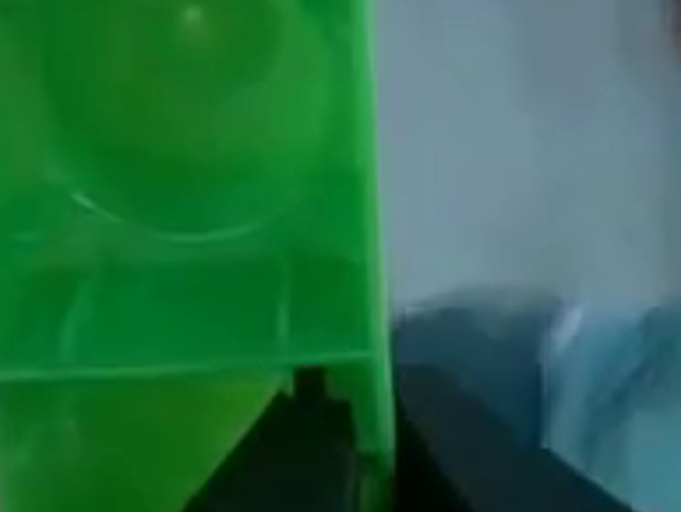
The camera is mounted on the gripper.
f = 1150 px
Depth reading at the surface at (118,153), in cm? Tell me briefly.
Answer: Roughly 9.6 centimeters.
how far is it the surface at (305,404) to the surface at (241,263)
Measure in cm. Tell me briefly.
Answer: 1.3 centimeters
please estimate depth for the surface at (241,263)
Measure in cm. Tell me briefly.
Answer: About 9.9 centimeters from the camera.
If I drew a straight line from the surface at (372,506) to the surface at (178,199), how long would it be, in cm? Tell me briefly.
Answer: Approximately 3.0 centimeters.
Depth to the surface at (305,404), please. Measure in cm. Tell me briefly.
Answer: Approximately 9.5 centimeters.
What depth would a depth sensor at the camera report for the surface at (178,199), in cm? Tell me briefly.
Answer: Maybe 9.7 centimeters.
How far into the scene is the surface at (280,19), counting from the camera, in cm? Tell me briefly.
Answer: It's roughly 9.1 centimeters from the lens.
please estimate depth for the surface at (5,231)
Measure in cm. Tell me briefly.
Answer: 9.8 centimeters, roughly.
